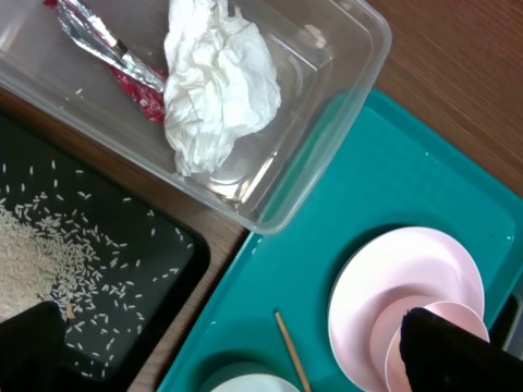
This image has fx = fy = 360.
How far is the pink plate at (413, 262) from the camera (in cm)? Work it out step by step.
Physical size ≈ 18.3 cm
Edges: (333, 349), (464, 249)
Apparent size = sqrt((464 - 333)^2 + (349 - 249)^2) = 165 px
Depth = focal length * physical size / apparent size = 360 * 18.3 / 165 = 39.9 cm
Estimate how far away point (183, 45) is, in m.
0.286
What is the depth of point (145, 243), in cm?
33.6
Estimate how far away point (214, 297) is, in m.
0.345
